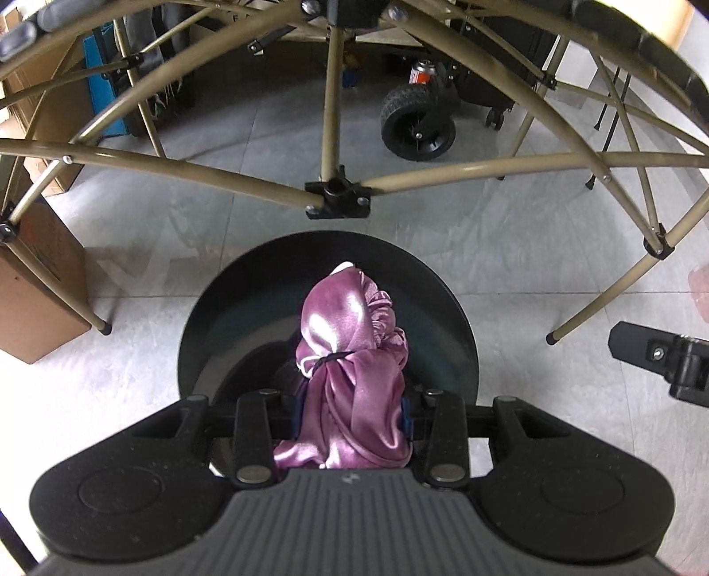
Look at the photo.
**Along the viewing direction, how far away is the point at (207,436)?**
81 millimetres.

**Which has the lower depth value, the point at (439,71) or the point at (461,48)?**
The point at (461,48).

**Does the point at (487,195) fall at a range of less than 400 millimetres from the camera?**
No.

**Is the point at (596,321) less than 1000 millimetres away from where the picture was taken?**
Yes.

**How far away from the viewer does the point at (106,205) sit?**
619 millimetres.

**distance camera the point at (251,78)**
895 millimetres.

